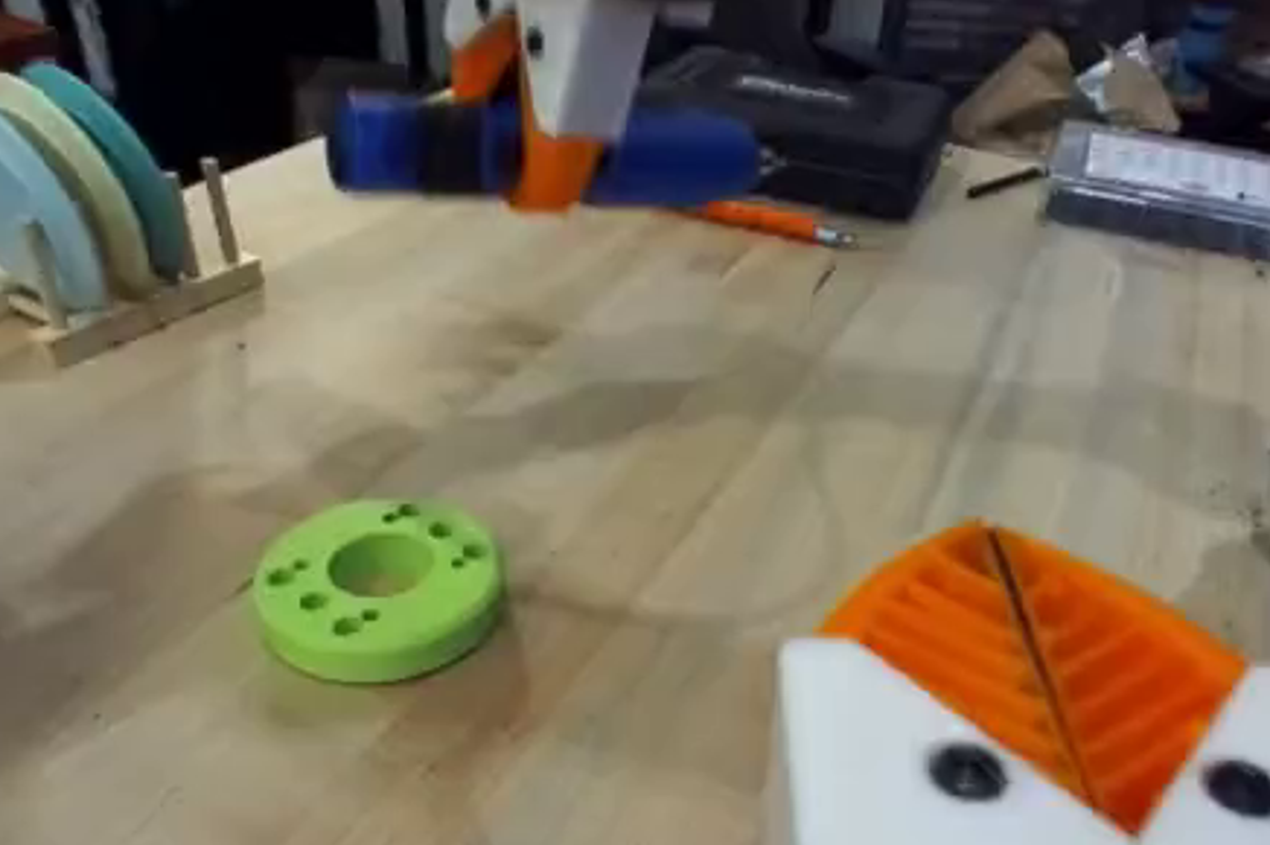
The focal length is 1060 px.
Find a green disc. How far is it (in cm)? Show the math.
Position in the image: (377, 590)
Opposite edges: (254, 592), (502, 592)
Size in pixels = 502 - 254 = 248 px
Physical size ≈ 8.6 cm
Depth = focal length · physical size / size in pixels = 1060 · 8.6 / 248 = 36.8 cm
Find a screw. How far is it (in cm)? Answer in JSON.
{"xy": [965, 770], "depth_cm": 11.7}
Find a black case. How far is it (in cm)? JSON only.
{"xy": [854, 132], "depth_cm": 75.8}
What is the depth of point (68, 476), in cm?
45.1
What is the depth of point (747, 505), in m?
0.480
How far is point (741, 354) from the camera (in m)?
0.595
